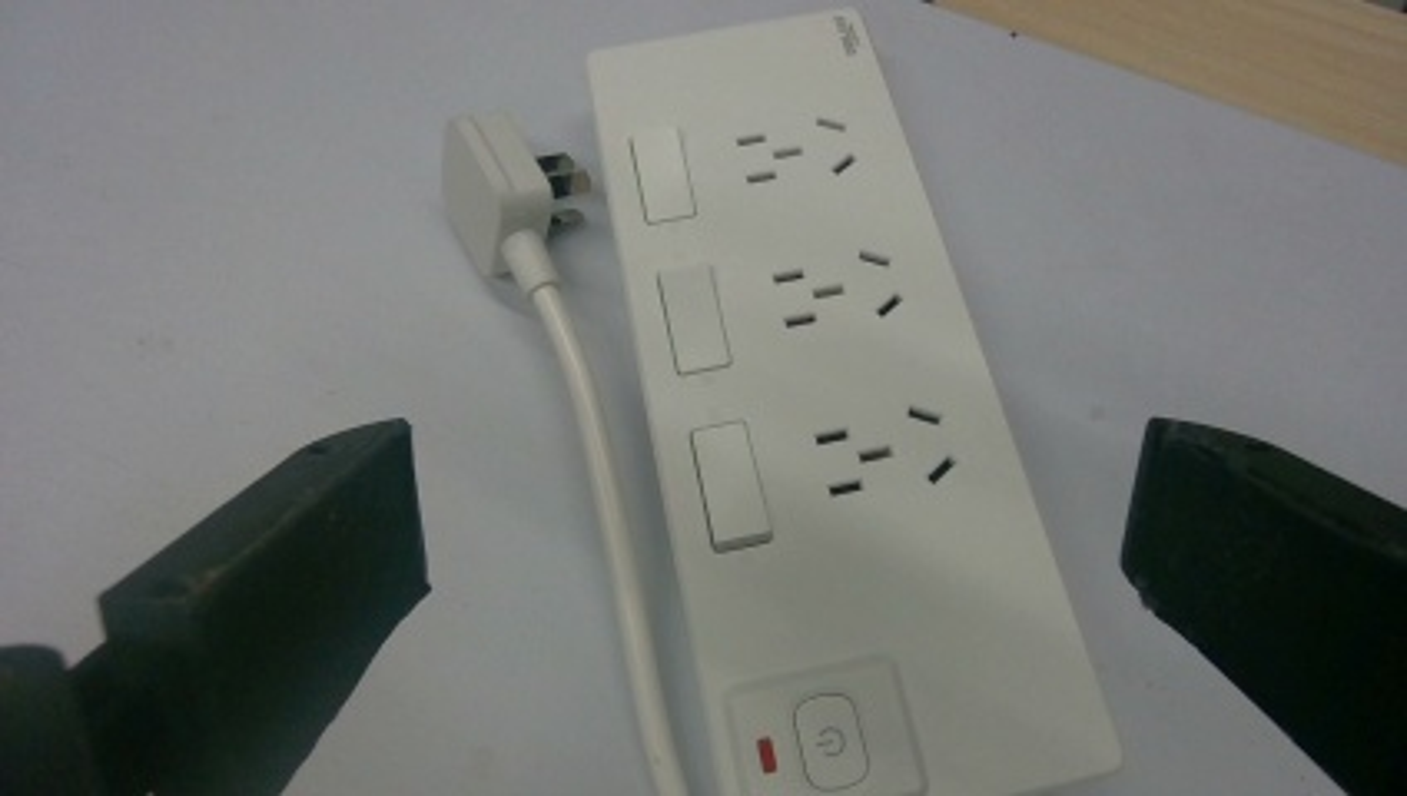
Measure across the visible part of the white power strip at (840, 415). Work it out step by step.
Actual span: about 8.3 cm
Edge pixels: (658, 454), (993, 384)
Apparent span = sqrt((993 - 658)^2 + (454 - 384)^2) = 342 px
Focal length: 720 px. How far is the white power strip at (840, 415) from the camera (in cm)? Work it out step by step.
Distance = focal length * actual span / apparent span = 720 * 8.3 / 342 = 17.5 cm
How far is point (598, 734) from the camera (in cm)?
17.4
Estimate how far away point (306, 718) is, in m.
0.070
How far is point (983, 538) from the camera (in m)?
0.164
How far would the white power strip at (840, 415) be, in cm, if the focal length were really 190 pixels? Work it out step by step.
Distance = focal length * actual span / apparent span = 190 * 8.3 / 342 = 4.6 cm
